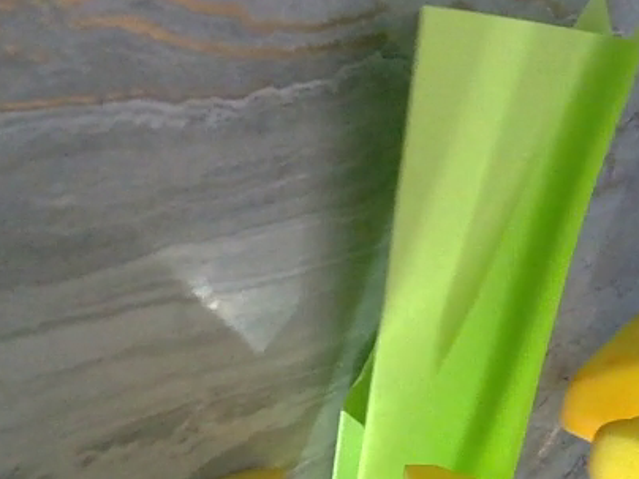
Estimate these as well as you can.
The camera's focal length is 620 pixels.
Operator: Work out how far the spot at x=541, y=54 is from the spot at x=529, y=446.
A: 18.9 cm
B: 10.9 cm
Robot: B
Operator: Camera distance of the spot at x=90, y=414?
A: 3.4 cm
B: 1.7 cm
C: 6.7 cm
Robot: C
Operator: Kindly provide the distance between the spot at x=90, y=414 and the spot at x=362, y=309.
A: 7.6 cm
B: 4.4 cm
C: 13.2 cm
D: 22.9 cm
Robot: B
